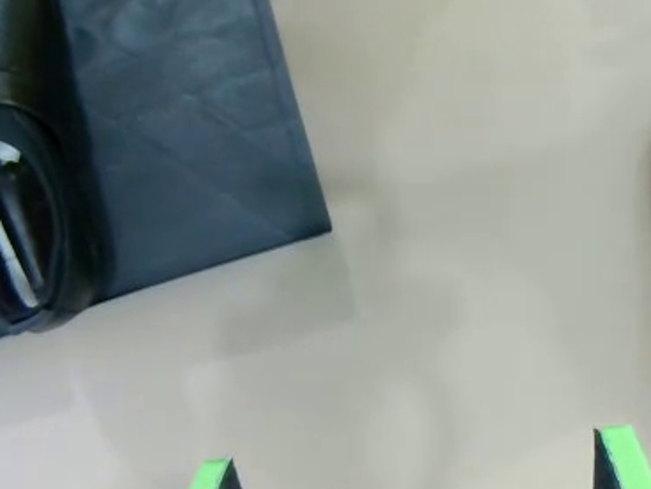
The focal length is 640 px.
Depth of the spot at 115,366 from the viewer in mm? Around 464 millimeters
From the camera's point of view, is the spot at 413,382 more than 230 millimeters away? Yes
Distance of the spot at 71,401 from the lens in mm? Around 462 millimeters
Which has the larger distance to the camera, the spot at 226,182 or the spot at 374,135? The spot at 374,135
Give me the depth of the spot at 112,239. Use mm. Around 398 millimeters
